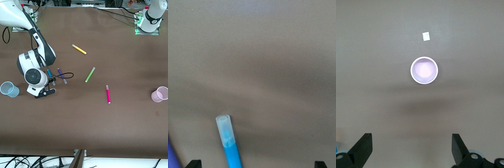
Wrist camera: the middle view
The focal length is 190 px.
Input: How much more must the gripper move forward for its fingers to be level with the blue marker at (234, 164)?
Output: 65 mm
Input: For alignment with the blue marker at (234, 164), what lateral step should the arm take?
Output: Left by 35 mm
